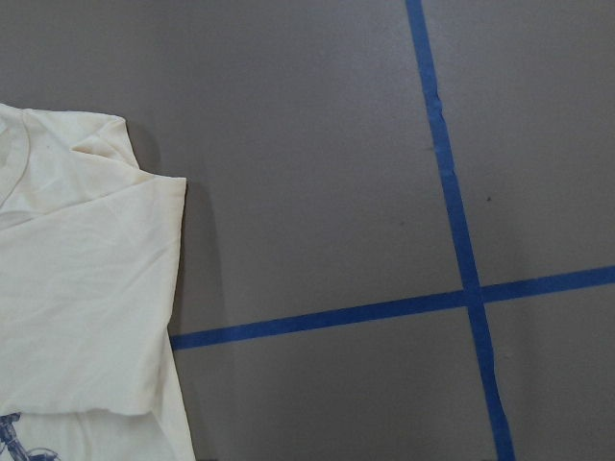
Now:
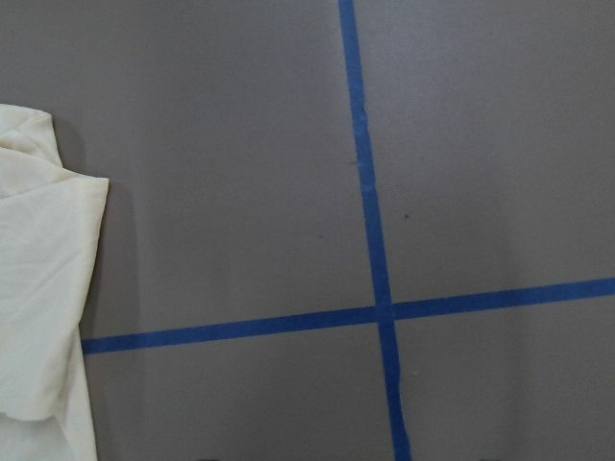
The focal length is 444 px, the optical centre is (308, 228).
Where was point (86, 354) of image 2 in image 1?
[175, 350]
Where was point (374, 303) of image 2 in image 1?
[461, 288]
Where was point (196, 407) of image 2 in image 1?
[288, 397]
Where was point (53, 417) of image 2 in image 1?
[151, 411]
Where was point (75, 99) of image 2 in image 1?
[147, 102]
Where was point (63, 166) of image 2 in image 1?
[140, 168]
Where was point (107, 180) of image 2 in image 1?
[184, 179]
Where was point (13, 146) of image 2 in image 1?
[94, 151]
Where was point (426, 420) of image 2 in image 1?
[522, 401]
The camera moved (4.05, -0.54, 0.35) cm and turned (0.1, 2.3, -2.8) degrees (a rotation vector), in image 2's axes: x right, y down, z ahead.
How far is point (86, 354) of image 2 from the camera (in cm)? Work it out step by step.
Same point in image 1: (175, 350)
Lens distortion: small
With the camera's turn undone = (175, 350) rotated by (-0.1, -2.3, 2.8) degrees = (149, 345)
Disparity in x = 149 − 86 = 63 px
Pixels from centre = 149 − 308 = -159 px
Depth = (focal length × move right − pixels from centre × move ahead) / disparity = (444 × 4.05 − (-159) × 0.35) / 63 = (1798.2 − (-55.65)) / 63 = 1853.85 / 63 = 29.4 cm
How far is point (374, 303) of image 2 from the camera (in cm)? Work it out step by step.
Same point in image 1: (461, 288)
Lens distortion: small
With the camera's turn undone = (461, 288) rotated by (-0.1, -2.3, 2.8) degrees = (438, 295)
Disparity in x = 438 − 374 = 64 px
Pixels from centre = 438 − 308 = 130 px
Depth = (focal length × move right − pixels from centre × move ahead) / disparity = (444 × 4.05 − 130 × 0.35) / 64 = (1798.2 − 45.5) / 64 = 1752.7 / 64 = 27.4 cm
